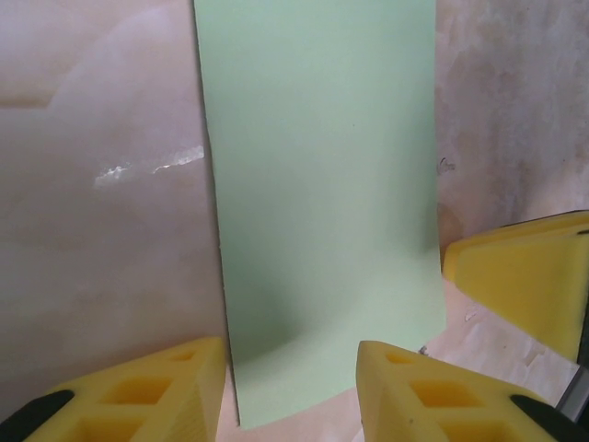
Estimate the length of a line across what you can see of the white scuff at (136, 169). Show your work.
True size: about 2.5 cm
Edges: (94, 180), (204, 152)
Size in pixels = sqrt((204 - 94)^2 + (180 - 152)^2) = 114 px
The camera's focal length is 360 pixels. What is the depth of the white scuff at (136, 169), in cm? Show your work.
Depth = focal length * true size / size in pixels = 360 * 2.5 / 114 = 7.9 cm
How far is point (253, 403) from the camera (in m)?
0.10
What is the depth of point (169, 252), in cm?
8.6
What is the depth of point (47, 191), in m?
0.07
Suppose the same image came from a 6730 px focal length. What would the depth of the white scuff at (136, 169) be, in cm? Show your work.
Depth = focal length * true size / size in pixels = 6730 * 2.5 / 114 = 147.6 cm
